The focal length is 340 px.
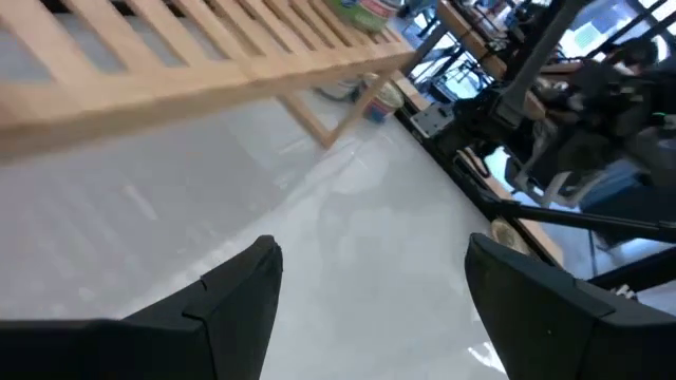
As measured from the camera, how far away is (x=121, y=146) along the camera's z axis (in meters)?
0.30

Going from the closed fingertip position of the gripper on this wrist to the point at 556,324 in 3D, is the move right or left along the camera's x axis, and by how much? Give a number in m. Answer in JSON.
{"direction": "right", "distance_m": 0.032}

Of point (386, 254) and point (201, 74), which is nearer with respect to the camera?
point (201, 74)

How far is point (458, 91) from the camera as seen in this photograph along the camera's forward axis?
8.587 ft

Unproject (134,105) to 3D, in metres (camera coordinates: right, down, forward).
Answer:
(-0.078, -0.033, 0.128)

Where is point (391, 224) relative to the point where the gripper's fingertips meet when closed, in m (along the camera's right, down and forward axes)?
(0.057, 0.022, 0.346)

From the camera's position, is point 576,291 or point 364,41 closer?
point 576,291

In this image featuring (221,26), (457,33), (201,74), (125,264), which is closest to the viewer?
(201,74)

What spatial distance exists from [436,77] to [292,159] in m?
2.44

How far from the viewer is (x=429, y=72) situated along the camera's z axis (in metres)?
2.55

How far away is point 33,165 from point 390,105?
0.45 m

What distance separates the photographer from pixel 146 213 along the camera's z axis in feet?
0.92

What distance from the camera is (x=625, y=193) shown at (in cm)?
328.2

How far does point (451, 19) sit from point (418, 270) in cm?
156.5

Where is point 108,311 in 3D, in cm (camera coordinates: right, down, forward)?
(-15.7, 8.0, 22.8)

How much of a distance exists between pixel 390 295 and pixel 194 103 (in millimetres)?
303

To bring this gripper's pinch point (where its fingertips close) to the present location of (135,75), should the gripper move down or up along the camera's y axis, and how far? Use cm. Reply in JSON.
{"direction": "up", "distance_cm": 6.6}

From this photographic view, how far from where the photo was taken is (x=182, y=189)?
0.31 meters

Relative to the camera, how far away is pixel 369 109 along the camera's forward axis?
1.856 feet

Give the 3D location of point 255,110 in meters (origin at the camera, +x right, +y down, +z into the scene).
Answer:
(-0.108, -0.104, 0.428)

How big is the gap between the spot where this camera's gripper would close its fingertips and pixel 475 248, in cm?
3.1

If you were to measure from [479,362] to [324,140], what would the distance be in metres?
0.34

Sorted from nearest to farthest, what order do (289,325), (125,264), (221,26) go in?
(221,26)
(125,264)
(289,325)

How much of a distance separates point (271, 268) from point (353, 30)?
0.878 ft

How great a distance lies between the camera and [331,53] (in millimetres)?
247

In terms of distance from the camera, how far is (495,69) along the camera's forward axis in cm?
162.0

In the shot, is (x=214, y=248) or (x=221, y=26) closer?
(x=221, y=26)
